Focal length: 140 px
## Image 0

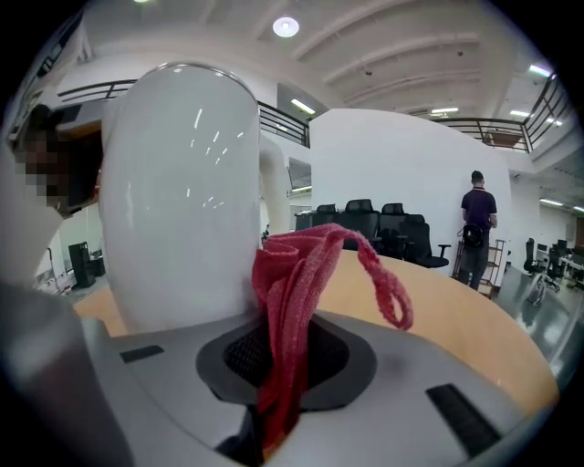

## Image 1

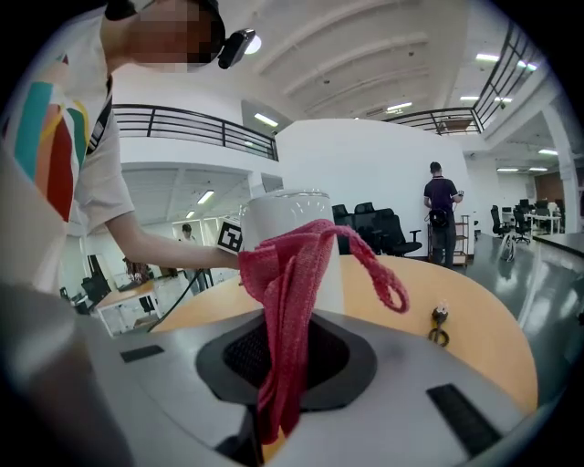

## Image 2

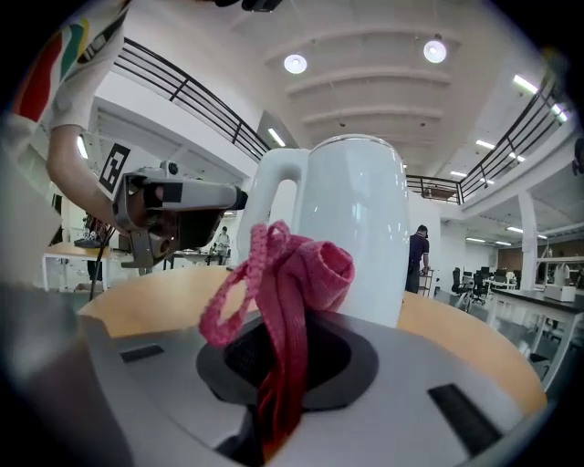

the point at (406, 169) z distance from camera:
6.08 m
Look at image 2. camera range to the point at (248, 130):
2.92 m
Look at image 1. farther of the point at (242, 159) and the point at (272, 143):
the point at (272, 143)
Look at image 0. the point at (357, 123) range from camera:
2.36 m
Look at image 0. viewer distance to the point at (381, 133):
2.07 m
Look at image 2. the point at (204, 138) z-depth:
1.97 m
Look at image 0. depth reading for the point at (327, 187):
3.17 m
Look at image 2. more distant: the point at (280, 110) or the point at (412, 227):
the point at (280, 110)
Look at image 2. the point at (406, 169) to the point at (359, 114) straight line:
4.44 m
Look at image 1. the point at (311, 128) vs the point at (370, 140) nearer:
the point at (370, 140)
